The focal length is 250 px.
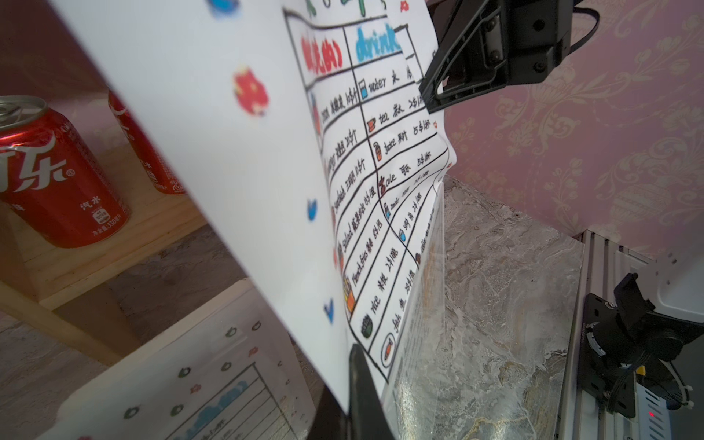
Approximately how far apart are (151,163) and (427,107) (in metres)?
0.276

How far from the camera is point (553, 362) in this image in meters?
0.419

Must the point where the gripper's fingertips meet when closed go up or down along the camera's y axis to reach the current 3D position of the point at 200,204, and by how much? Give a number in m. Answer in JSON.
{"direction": "up", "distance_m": 0.052}

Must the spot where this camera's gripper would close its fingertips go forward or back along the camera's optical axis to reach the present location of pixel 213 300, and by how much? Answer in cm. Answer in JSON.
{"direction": "forward", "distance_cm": 3.5}

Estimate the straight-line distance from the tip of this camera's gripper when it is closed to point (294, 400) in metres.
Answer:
0.161

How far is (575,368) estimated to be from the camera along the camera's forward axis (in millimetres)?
416

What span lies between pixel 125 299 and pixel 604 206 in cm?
104.1

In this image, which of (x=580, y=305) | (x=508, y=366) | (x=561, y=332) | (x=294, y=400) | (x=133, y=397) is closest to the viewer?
(x=133, y=397)

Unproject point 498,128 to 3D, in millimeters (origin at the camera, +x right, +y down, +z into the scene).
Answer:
(400, -220, 663)

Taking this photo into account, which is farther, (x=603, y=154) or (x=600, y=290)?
(x=603, y=154)

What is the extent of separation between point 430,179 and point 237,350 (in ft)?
0.518

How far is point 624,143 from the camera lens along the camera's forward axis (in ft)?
1.741

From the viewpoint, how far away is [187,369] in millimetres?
124

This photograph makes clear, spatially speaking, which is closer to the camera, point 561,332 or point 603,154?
point 561,332

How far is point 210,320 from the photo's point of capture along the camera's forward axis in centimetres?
12.5

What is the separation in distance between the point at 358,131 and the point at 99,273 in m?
0.276

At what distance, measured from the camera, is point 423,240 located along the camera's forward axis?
0.162m

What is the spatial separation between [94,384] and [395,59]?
20.5 centimetres

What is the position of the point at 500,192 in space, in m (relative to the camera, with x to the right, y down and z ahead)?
(0.452, -0.067, 0.737)

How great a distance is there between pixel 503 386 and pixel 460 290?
157 millimetres

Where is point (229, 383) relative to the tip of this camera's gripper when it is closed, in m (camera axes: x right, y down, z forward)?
(-0.073, 0.044, 0.053)

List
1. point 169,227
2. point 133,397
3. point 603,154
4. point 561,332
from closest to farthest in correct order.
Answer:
point 133,397 → point 169,227 → point 561,332 → point 603,154

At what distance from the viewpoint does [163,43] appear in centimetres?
3.7

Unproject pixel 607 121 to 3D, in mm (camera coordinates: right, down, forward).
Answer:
(557, -191, 531)

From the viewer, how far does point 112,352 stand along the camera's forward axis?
27.8 cm

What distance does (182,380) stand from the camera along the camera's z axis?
0.124 meters
